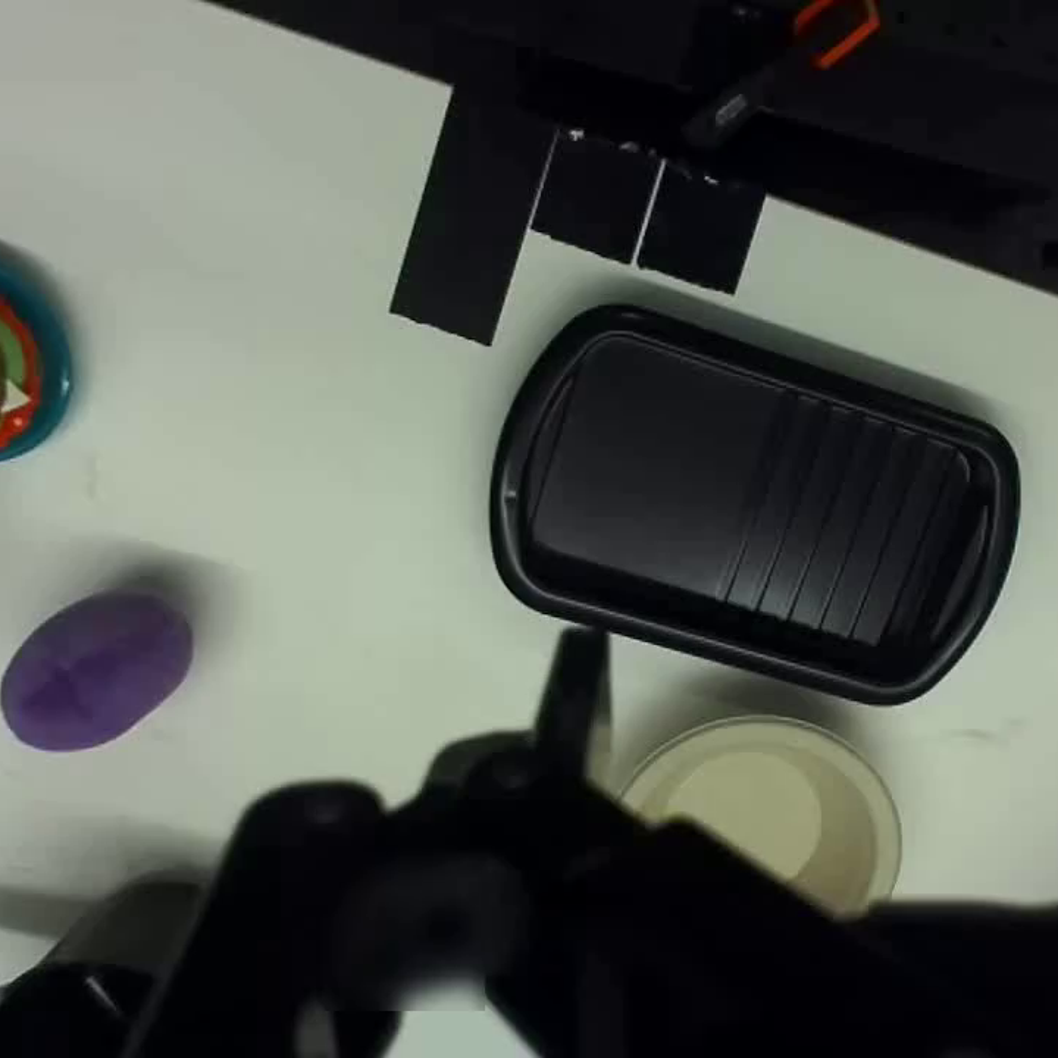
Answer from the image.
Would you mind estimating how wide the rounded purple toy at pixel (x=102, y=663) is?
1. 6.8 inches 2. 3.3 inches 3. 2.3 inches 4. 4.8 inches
3
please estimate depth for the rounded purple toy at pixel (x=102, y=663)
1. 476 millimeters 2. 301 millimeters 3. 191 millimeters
1
